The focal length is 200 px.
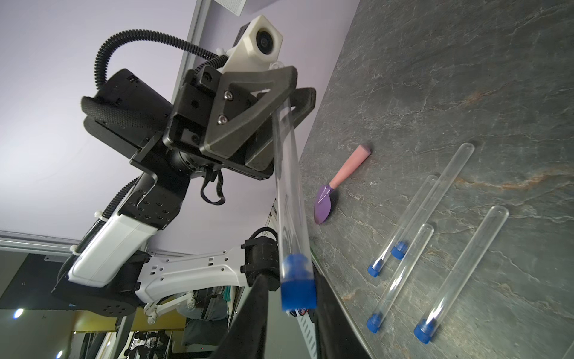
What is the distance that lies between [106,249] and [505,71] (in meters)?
0.513

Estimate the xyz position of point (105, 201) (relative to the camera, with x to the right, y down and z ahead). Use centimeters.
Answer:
(-53.0, 7.4, 58.1)

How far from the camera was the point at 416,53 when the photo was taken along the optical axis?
1.123 feet

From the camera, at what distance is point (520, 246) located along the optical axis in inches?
7.25

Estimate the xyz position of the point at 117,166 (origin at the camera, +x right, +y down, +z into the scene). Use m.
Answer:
(-0.476, -0.020, 0.560)

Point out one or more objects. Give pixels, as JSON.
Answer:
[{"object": "test tube", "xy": [287, 174]}]

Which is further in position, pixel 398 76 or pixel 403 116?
pixel 398 76

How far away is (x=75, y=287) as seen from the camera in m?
0.284

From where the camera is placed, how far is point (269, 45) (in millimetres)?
193

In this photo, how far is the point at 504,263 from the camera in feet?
0.625

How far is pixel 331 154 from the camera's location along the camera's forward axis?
49.7 centimetres

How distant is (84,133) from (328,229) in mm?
651

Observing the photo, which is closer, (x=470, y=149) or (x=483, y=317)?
(x=483, y=317)

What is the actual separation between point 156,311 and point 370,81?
0.593 meters

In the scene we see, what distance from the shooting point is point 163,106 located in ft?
0.690

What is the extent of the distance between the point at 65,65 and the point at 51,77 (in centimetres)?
4.2

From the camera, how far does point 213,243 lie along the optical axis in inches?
29.38

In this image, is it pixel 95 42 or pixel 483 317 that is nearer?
pixel 483 317
